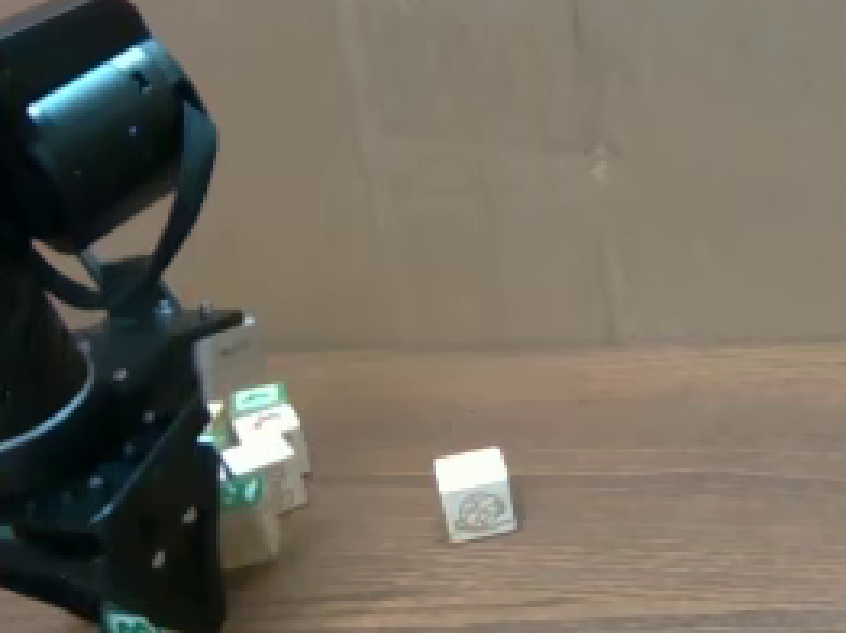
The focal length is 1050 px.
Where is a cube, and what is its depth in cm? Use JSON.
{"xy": [473, 489], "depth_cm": 46.1}
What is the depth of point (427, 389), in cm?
63.3
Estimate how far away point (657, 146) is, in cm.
59.6
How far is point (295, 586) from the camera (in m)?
0.458
